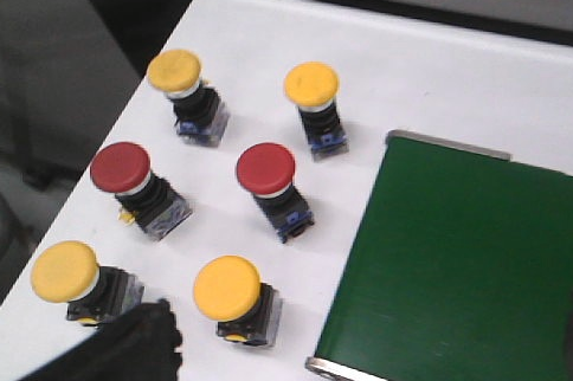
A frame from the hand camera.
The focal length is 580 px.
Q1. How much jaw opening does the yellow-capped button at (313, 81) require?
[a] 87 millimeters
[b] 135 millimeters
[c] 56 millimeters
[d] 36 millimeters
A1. d

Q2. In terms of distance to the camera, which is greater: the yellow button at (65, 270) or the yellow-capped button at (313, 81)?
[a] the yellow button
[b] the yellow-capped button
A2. b

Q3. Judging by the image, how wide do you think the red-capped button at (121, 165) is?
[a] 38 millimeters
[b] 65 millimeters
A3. a

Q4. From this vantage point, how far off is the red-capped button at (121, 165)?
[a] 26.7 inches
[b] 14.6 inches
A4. b

